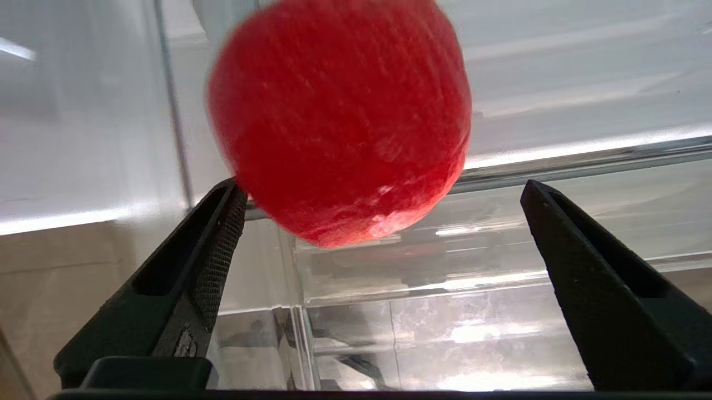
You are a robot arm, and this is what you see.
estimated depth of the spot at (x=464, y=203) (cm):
22.0
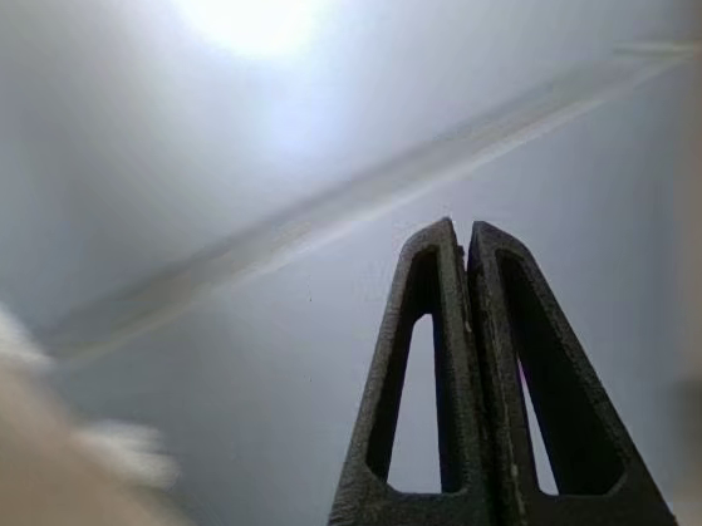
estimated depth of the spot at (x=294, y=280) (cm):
68.1
